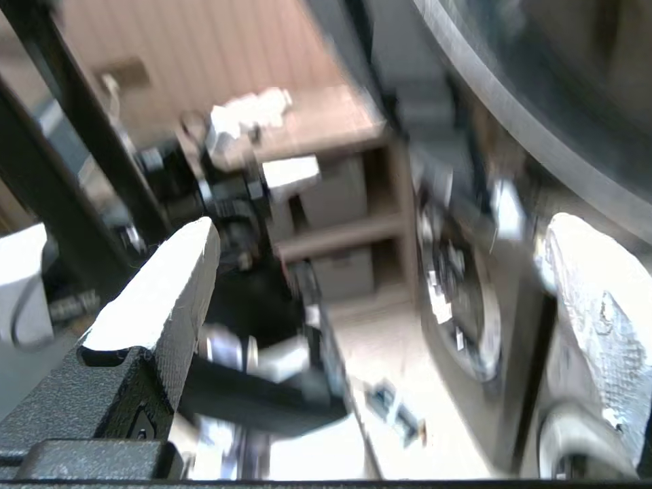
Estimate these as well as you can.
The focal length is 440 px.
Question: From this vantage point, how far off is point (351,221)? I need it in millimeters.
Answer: Its depth is about 1604 mm.

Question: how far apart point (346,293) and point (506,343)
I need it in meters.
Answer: I'd say 0.955 m.

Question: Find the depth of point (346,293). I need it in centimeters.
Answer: I'd estimate 187.6 cm.

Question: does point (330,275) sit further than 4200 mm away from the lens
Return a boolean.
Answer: false

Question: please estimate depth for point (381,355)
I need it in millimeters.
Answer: Roughly 1718 mm from the viewpoint.

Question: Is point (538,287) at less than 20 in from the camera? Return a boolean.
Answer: false

